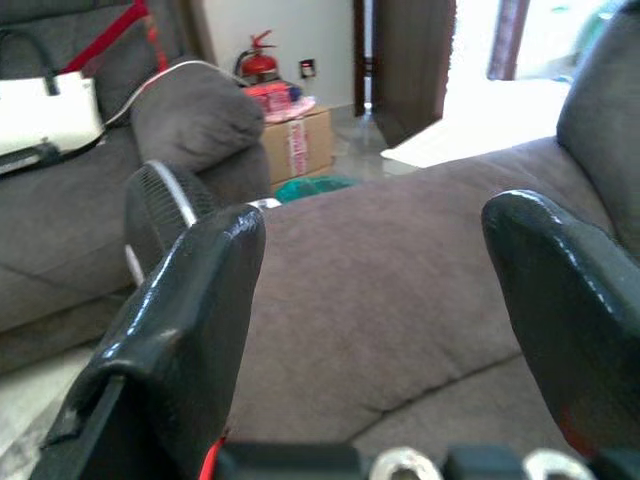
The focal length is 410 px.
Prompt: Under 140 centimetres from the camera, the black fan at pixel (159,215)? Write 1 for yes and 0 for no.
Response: 1

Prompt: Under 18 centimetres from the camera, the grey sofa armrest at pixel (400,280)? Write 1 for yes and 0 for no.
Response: 0

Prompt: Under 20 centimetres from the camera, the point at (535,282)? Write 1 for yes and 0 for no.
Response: 1

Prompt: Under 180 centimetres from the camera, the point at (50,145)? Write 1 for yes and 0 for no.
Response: 1

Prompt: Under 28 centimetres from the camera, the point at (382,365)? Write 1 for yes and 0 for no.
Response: 0

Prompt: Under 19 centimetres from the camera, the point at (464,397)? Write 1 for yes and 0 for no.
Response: 0

